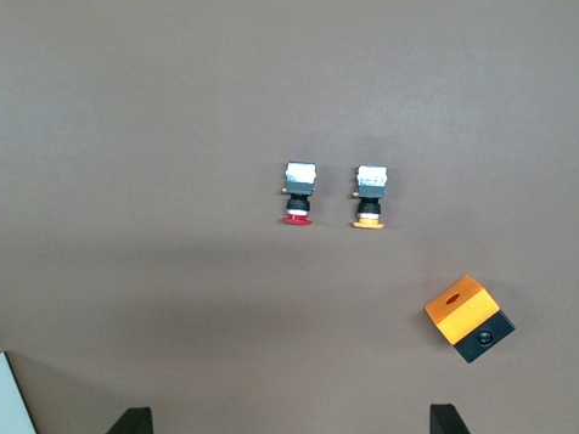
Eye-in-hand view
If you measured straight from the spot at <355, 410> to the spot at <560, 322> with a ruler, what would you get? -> Approx. 30.2 centimeters.
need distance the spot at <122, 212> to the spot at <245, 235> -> Approx. 16.6 centimeters.
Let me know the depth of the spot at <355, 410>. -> Approx. 63.8 centimeters.
